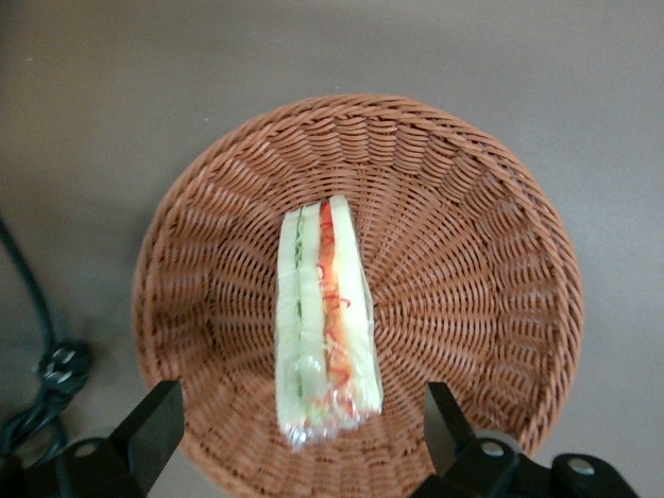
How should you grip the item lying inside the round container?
Close the gripper gently across its narrow sides so the soft contents aren't squashed.

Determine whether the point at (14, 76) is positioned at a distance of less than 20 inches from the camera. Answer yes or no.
Yes

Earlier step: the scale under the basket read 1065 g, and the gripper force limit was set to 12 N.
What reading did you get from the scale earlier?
The scale read 1065 g.

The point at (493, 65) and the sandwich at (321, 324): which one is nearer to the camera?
The sandwich at (321, 324)

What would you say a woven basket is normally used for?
Holding or carrying things

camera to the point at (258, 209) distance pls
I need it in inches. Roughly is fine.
12 inches

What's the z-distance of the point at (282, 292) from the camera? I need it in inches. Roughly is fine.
10 inches

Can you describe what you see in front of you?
A sandwich in clear wrapping lies in a round, reddish-brown wicker basket on a grey surface, with a dark cable at the left and black gripper jaws at the bottom edge.

